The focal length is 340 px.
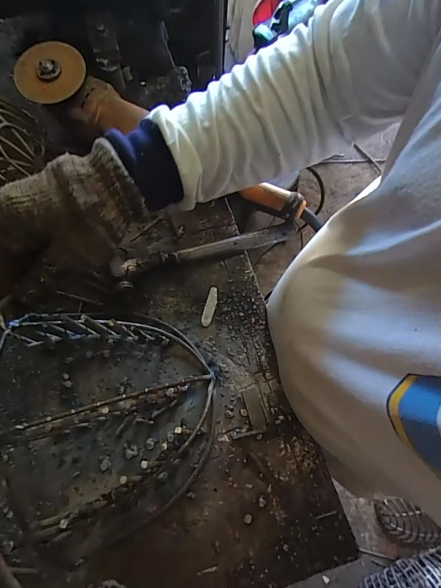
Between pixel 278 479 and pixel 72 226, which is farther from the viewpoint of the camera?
pixel 278 479

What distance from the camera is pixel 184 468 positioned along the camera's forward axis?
1.153 feet

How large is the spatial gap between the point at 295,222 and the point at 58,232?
0.282 meters

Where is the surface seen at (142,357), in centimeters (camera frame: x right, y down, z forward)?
(-9.1, 7.5, 39.2)

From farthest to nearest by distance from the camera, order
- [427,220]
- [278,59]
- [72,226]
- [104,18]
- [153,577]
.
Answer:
[104,18] > [153,577] > [278,59] > [72,226] > [427,220]

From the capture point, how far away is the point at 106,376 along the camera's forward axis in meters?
0.385

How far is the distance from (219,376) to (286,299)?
11.8 centimetres

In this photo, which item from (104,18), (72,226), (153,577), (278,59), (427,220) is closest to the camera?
(427,220)

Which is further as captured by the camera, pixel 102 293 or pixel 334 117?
pixel 102 293

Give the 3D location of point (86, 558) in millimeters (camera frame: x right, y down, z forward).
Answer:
(-126, 248, 308)

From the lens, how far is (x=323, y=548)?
325mm

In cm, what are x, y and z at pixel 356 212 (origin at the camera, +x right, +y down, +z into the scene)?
(11.2, -6.6, 28.8)

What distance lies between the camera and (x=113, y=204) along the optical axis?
26.3cm

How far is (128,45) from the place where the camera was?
19.82 inches

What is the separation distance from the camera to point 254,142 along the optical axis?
294 mm

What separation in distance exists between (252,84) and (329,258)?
154 millimetres

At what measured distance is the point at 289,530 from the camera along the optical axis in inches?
13.04

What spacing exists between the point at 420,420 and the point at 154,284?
12.27 inches

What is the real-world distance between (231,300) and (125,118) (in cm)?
26.6

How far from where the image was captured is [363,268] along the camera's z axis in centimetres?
25.8

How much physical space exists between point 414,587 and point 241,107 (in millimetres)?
1338

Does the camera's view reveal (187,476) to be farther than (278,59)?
Yes

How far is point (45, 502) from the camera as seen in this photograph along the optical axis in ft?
1.100
